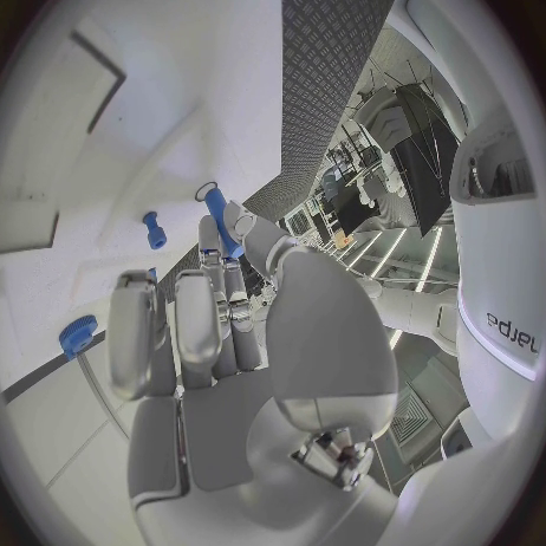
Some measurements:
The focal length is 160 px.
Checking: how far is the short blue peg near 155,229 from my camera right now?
Approximately 9.5 cm.
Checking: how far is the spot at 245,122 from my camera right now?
Approximately 9.1 cm.
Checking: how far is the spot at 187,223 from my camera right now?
Approximately 15.1 cm.
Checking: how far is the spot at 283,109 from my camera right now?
Approximately 10.4 cm.
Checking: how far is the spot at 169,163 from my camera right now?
Approximately 7.5 cm.
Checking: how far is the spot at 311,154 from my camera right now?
Approximately 22.9 cm.
